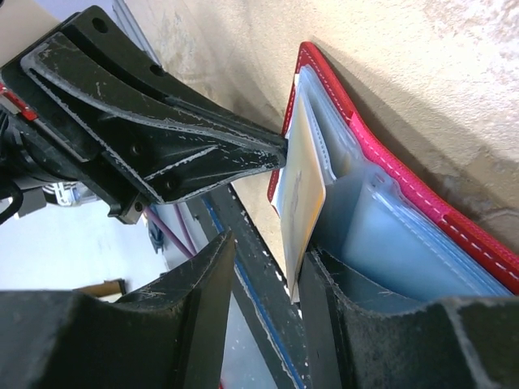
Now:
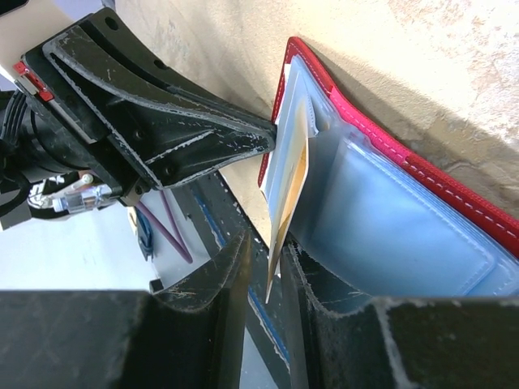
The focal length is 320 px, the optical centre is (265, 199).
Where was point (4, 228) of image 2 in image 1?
[20, 216]
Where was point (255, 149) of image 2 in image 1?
[264, 166]
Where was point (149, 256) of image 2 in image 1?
[159, 249]
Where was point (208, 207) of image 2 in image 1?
[216, 211]
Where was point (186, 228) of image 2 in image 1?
[194, 228]
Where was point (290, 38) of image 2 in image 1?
[303, 43]
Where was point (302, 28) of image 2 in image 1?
[317, 32]
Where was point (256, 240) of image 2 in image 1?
[264, 253]
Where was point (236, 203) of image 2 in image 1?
[244, 212]
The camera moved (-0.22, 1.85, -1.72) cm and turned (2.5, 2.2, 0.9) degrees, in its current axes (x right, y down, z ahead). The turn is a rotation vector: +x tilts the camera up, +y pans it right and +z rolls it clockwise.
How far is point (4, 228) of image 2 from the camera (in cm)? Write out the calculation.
Same point in image 1: (20, 216)
Lens distortion: small
Without the rotation = (20, 216) rotated by (-2.5, -2.2, -0.9) degrees = (-1, 235)
Disparity in y = 235 - 228 = 7 px, too small to triangulate
Estimated depth: about 106.3 cm
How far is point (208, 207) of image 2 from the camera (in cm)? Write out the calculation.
Same point in image 1: (216, 211)
Lens distortion: small
Without the rotation = (216, 211) rotated by (-2.5, -2.2, -0.9) degrees = (204, 226)
Disparity in y = 226 - 207 = 19 px
Pixels from centre = 226 - 199 = 27 px
Depth = (focal length * move down - pixels from centre * move ahead) / disparity = (320 * 1.85 - 27 * (-1.72)) / 19 = (592 - (-46.44)) / 19 = 638.44 / 19 = 33.6 cm
